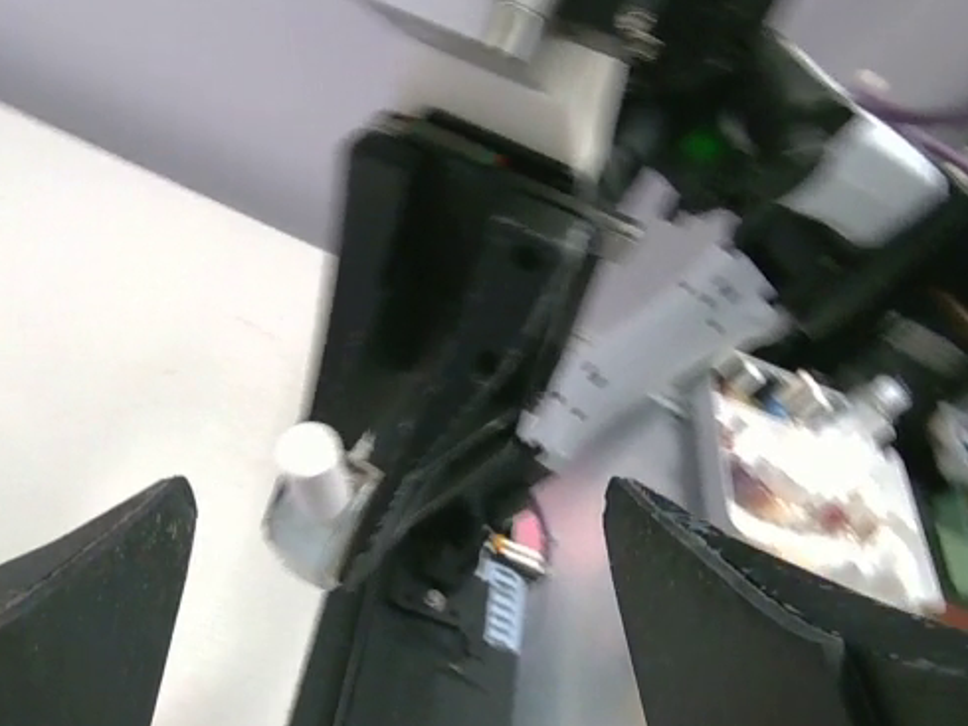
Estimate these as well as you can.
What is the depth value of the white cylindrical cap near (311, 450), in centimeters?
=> around 19.6 centimeters
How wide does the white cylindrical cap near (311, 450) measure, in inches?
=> around 0.6 inches
